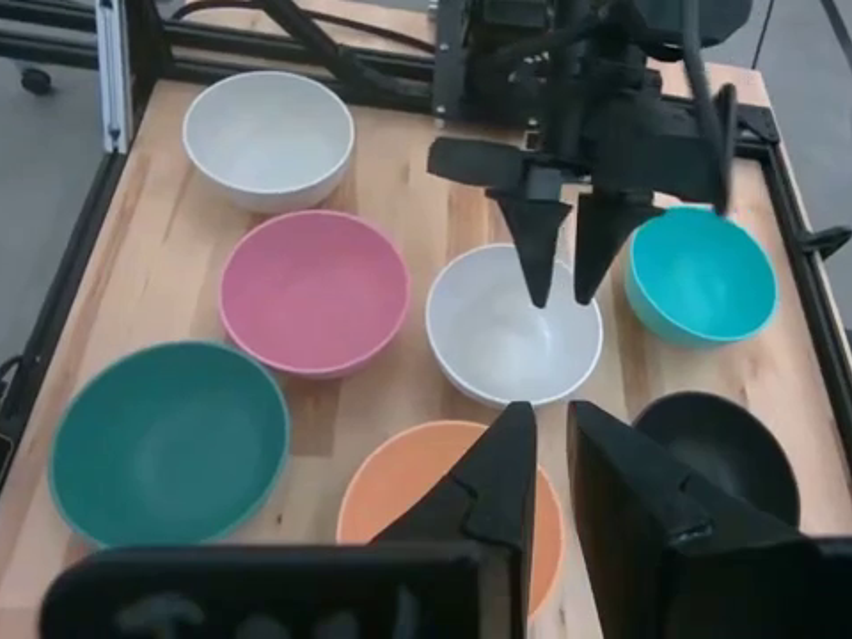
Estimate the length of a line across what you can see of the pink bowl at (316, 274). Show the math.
Real size ≈ 15.1 cm
Edge pixels: (220, 294), (409, 294)
Size in pixels = 409 - 220 = 189 px
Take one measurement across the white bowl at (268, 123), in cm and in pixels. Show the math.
Real size ≈ 14.8 cm
Edge pixels: (183, 142), (352, 142)
Size in pixels = 352 - 183 = 169 px
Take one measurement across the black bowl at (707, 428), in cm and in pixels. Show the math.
Real size ≈ 13.3 cm
Edge pixels: (658, 398), (798, 493)
Size in pixels = √((798 - 658)² + (493 - 398)²) = 169 px
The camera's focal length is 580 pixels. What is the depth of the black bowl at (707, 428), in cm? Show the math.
Depth = focal length · real size / size in pixels = 580 · 13.3 / 169 = 45.6 cm
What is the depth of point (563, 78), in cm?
31.8
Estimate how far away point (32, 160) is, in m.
1.50
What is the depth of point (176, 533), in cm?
40.4
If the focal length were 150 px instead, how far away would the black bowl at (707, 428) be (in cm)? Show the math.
Depth = focal length · real size / size in pixels = 150 · 13.3 / 169 = 11.8 cm
